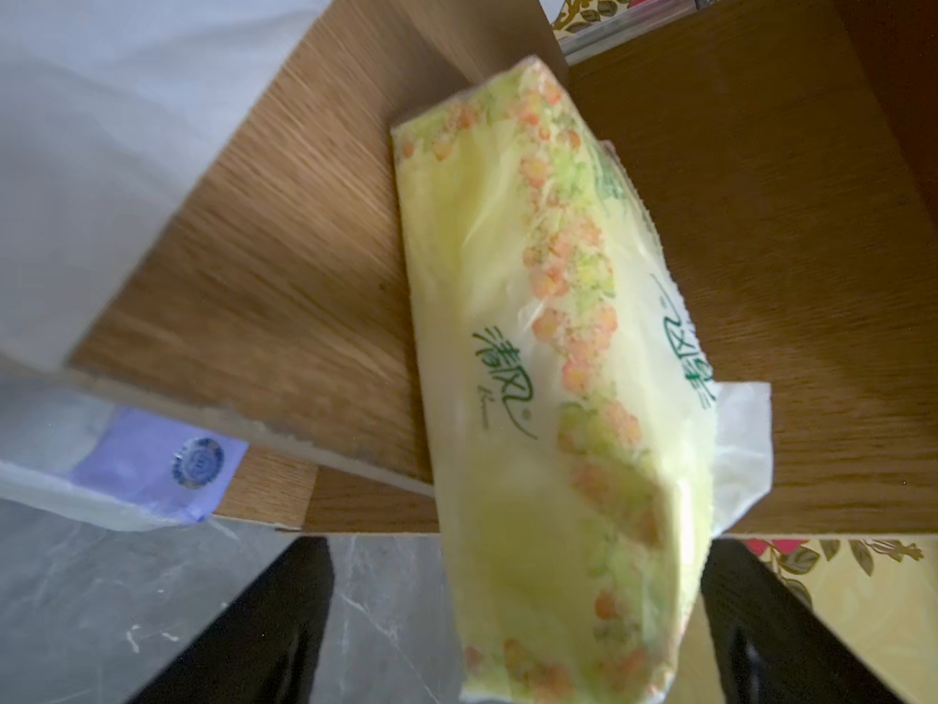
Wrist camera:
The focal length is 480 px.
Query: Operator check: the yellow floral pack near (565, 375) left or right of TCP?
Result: Right.
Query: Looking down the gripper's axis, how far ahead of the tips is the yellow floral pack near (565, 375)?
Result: 16 mm.
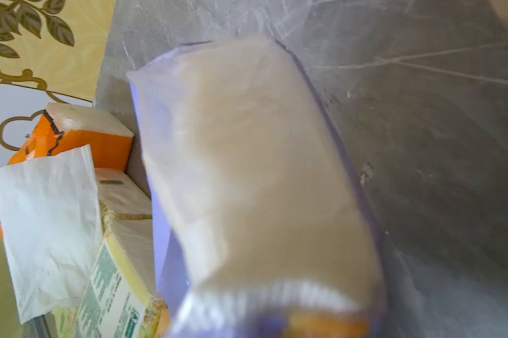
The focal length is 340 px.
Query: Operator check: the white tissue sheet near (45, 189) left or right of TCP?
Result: Left.
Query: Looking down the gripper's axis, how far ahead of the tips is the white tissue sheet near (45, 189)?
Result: 157 mm.
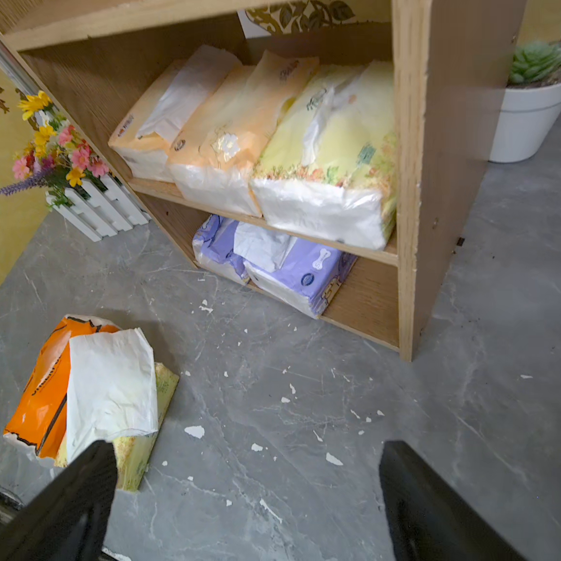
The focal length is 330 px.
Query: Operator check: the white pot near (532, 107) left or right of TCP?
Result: Right.
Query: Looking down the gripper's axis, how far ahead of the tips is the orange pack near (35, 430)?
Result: 188 mm.
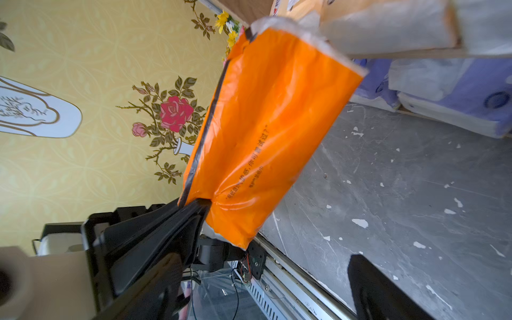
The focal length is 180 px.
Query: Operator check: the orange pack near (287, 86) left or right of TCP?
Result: Right.
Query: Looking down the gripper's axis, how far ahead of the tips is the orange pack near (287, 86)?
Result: 45 mm.
